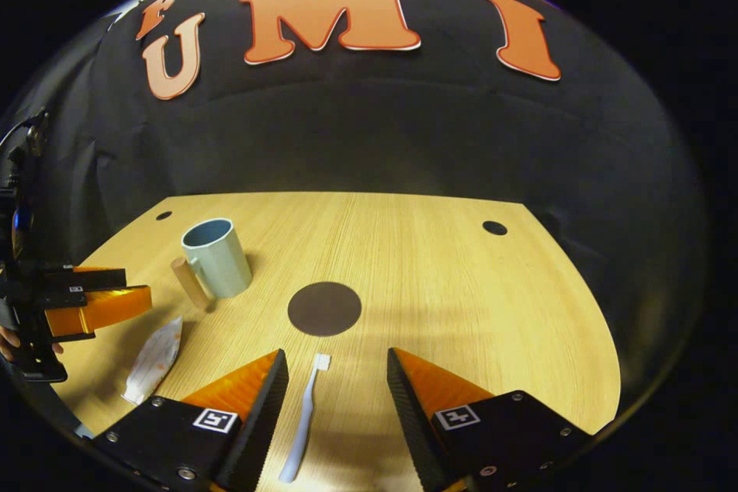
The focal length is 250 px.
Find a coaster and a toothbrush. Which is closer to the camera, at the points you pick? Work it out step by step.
Coaster: pixel (324, 309), depth ≈ 29.2 cm
Toothbrush: pixel (305, 417), depth ≈ 17.4 cm
Depths: 17.4 < 29.2
Closer to the camera: toothbrush
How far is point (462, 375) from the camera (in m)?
0.197
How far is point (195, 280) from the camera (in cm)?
25.6
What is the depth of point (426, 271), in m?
0.342
